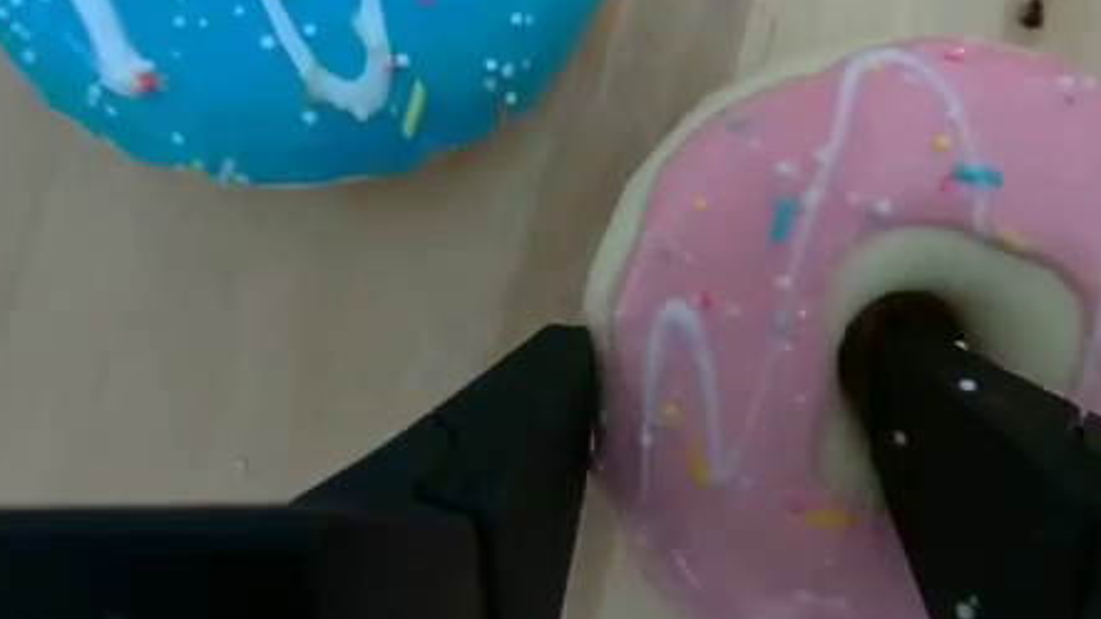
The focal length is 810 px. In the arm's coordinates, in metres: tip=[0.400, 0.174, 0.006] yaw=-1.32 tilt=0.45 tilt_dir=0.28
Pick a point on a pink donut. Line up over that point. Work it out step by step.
Pink donut: pixel (943, 302)
Spot straight below the gripper: (730, 341)
Offset right in the picture ~ 0.025 m
Offset up in the picture ~ 0.006 m
Picture right, in the arm's axes = (cos(yaw), sin(yaw)) = (cos(-1.32), sin(-1.32)) = (0.248, -0.969)
Picture up, in the arm's axes = (-sin(yaw), cos(yaw)) = (0.969, 0.248)
Move = offset right * picture right + offset up * picture up = 0.025 * (0.248, -0.969) + 0.006 * (0.969, 0.248) = (0.012, -0.023) m
Goal = tip + move = (0.400, 0.174) + (0.012, -0.023) = (0.412, 0.151) m
Length of the move = sqrt(0.012**2 + (-0.023)**2) = 0.026 m
Lined up to begin with (within 0.02 m)? 0.026 >= 0.02, so no
